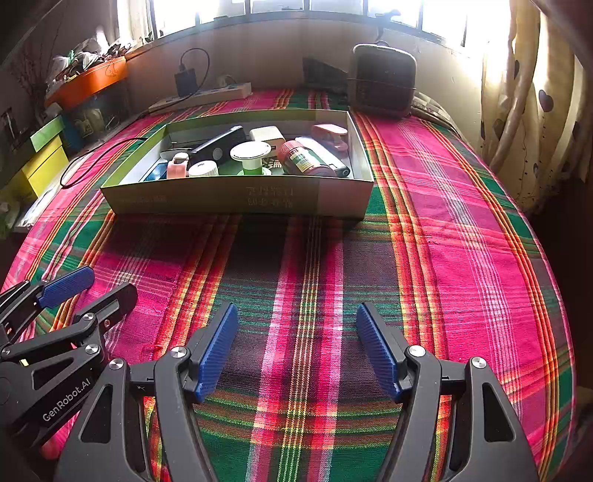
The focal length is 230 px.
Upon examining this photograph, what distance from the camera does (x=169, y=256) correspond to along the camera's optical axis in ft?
0.492

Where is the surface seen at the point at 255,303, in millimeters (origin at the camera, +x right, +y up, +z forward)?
(-23, -32, 129)

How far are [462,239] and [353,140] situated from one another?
0.458 ft

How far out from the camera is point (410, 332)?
0.113 meters

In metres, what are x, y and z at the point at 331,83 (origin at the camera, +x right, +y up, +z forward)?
(0.085, 0.379, 0.420)

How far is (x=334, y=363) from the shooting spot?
0.106 metres

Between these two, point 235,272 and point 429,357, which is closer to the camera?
point 429,357

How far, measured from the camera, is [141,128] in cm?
35.7

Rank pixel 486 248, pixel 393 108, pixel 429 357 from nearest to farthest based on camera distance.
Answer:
pixel 429 357, pixel 486 248, pixel 393 108

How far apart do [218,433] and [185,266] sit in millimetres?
109

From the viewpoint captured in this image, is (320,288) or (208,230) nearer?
(320,288)

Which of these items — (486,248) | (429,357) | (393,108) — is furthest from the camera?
(393,108)

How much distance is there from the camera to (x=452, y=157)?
0.830 ft

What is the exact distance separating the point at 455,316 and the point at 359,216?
0.102 meters

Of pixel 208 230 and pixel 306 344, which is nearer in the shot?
pixel 306 344

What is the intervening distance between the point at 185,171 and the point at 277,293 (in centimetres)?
13.4

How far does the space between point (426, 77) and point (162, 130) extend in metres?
0.596

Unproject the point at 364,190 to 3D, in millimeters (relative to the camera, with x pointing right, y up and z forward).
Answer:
(48, 40, 148)

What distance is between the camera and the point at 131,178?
198 mm

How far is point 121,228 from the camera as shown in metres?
0.169

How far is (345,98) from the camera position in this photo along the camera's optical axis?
0.397m

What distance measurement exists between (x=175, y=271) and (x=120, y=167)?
0.483ft

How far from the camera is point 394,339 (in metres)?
0.079
